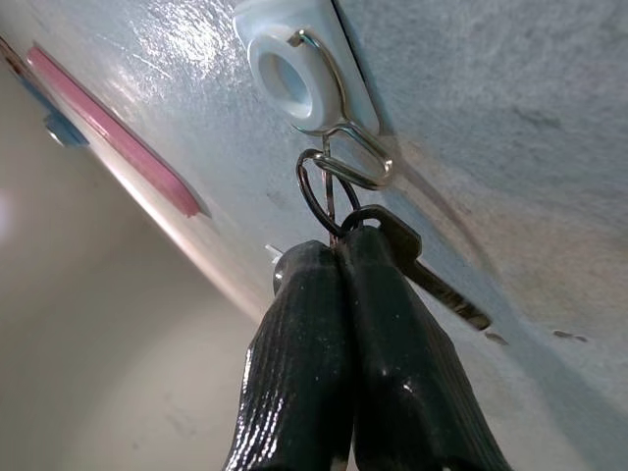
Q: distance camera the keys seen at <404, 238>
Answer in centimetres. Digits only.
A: 11.9
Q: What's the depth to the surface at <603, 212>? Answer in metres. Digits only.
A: 0.077
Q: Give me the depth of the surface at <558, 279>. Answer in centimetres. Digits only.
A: 10.3
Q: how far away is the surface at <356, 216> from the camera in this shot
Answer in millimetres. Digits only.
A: 122
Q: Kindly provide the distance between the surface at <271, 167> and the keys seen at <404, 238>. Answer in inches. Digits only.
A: 3.8
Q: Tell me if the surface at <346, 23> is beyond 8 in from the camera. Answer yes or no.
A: no
